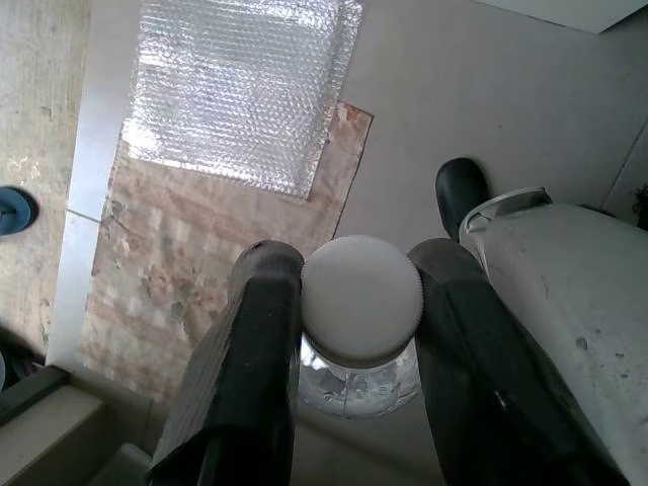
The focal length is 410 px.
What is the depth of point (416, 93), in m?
0.581
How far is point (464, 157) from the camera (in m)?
0.595
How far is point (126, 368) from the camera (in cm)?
79.6
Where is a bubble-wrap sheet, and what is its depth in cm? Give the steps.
Location: (237, 78)
Edges: (138, 55), (335, 100)
Span in pixels = sqrt((335 - 138)^2 + (100 - 55)^2) = 202 px
Real span ≈ 31.2 cm
Depth = focal length * real span / span in pixels = 410 * 31.2 / 202 = 63.3 cm
